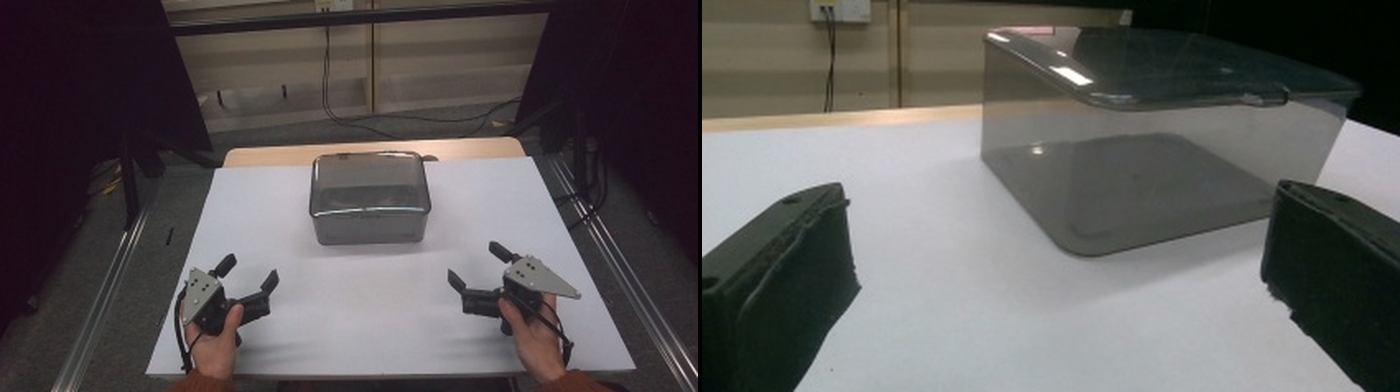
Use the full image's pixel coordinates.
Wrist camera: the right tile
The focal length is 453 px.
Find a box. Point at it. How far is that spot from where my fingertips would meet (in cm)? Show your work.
Where the fingertips would meet: pixel (1050, 201), depth ≈ 11.4 cm
Box: pixel (1153, 136), depth ≈ 24.3 cm
Forward = object depth - fingertip depth = 24.3 - 11.4 = 12.9 cm
Right of the fingertips ≈ 6.6 cm
Down from the fingertips ≈ -2.7 cm
Straight-line distance = √(forward² + right² + down²) = √(12.9² + 6.6² + (-2.7)²) = 14.7 cm
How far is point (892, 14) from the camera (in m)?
1.429
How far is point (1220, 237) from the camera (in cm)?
30.4
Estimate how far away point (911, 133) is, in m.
0.411
